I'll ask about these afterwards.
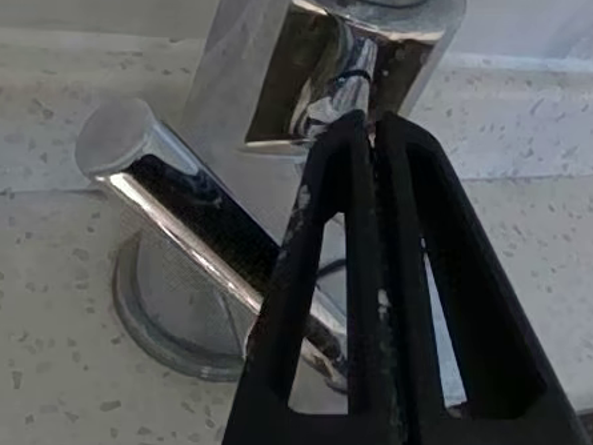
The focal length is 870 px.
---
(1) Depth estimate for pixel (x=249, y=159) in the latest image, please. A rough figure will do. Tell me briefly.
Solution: 221mm from the camera.
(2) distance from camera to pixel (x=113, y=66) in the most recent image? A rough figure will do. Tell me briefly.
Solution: Approximately 261mm.
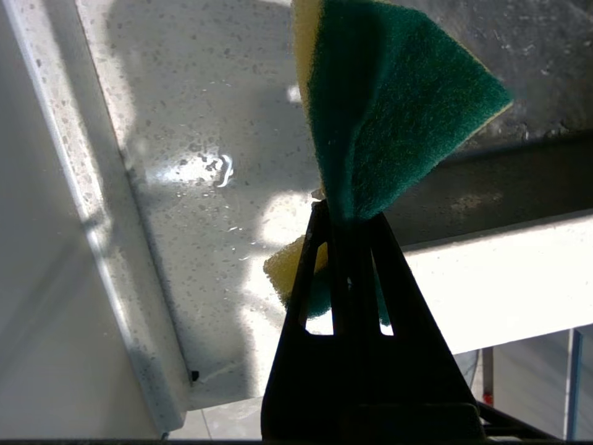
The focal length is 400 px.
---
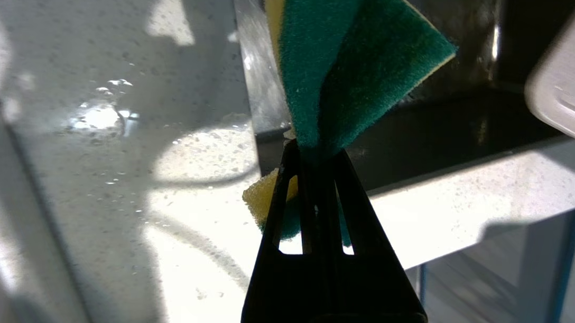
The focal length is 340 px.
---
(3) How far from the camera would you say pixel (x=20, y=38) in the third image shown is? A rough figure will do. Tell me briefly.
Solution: Somewhere near 198mm.
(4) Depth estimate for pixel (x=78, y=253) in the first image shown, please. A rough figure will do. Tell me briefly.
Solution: Depth: 267mm.
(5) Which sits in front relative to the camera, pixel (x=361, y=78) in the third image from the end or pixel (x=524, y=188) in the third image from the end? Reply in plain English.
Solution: Looks like pixel (x=361, y=78) in the third image from the end.
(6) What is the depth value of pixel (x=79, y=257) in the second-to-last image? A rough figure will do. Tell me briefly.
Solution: Around 211mm.
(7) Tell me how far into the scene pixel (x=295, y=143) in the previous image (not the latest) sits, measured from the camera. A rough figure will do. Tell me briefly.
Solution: Roughly 264mm.
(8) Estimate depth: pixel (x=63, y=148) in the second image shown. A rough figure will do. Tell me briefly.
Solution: Roughly 211mm from the viewpoint.
